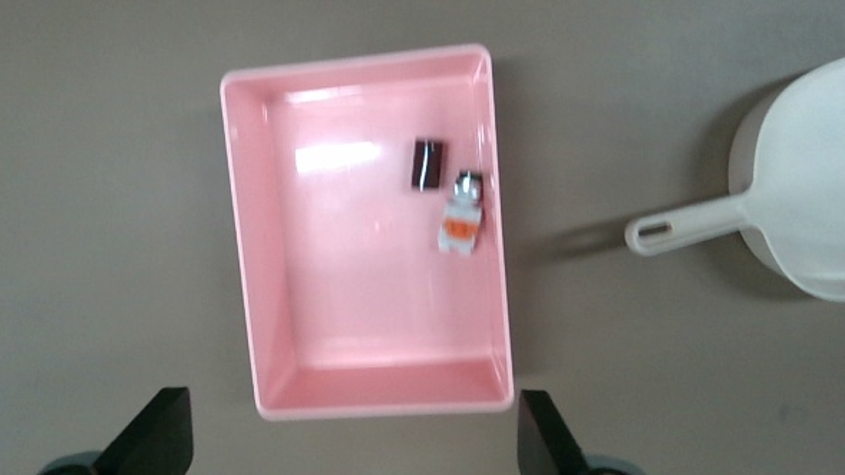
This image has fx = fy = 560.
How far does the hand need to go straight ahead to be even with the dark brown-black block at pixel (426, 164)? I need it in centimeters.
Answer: 41.3cm more.
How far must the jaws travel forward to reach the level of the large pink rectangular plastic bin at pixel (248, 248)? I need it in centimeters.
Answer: About 37.5cm, forward only.
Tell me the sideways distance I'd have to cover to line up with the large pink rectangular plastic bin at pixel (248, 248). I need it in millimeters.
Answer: Roughly 127mm to the left.
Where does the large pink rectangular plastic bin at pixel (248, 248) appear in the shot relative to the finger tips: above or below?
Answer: The large pink rectangular plastic bin at pixel (248, 248) appears above the finger tips in the shot.
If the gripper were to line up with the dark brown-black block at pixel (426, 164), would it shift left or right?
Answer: I'd say right.
